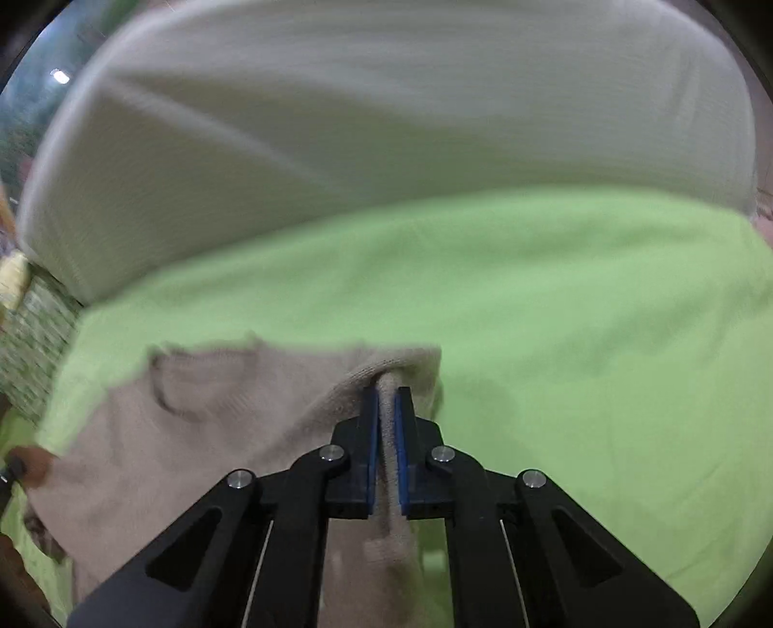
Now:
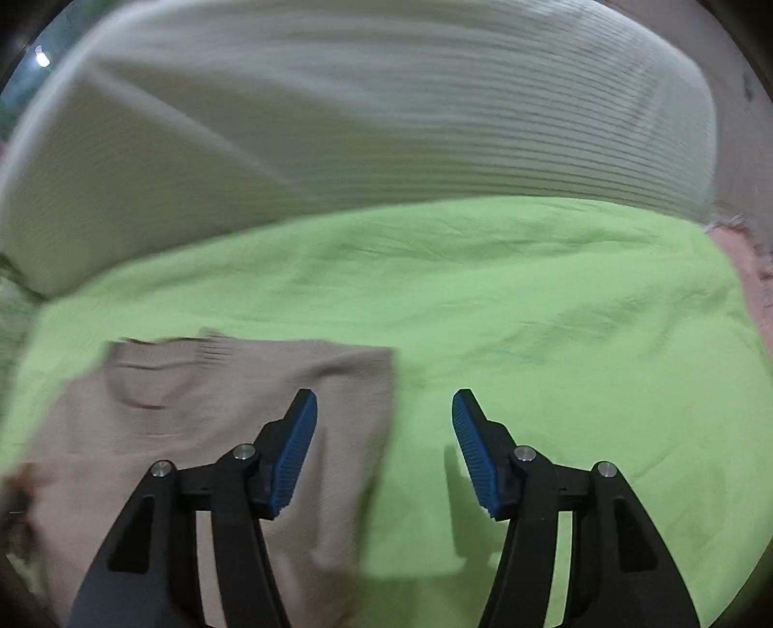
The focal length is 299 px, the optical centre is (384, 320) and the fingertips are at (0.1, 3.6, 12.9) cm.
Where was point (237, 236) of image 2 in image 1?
[276, 237]
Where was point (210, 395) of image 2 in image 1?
[257, 400]
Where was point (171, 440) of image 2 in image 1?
[218, 446]
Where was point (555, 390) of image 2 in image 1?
[611, 399]
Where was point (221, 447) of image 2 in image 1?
[269, 454]
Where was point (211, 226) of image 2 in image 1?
[249, 228]
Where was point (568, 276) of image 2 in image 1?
[620, 274]
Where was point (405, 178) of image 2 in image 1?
[445, 171]
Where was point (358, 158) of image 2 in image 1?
[395, 152]
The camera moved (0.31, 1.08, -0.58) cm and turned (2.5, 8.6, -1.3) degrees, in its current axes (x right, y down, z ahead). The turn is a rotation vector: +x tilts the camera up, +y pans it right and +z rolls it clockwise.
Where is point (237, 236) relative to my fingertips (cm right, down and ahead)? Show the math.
Same point in image 1: (276, 237)
Lens distortion: too large to triangulate
Estimated depth ≈ 25.4 cm
Right of the camera ≈ -14.1 cm
Down from the camera ≈ -8.1 cm
From the fingertips = (right, down, depth) - fingertips = (-14.1, -8.1, 25.4) - (0.1, 3.6, 12.9) = (-14.2, -11.7, 12.5) cm
Between the fingers? no
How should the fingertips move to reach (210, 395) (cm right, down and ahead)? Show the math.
Same point in image 1: (257, 400)
Lens distortion: too large to triangulate
Estimated depth ≈ 18.0 cm
Right of the camera ≈ -12.2 cm
Down from the camera ≈ 5.3 cm
From the fingertips = (right, down, depth) - fingertips = (-12.2, 5.3, 18.0) - (0.1, 3.6, 12.9) = (-12.3, 1.7, 5.1) cm
Between the fingers? no
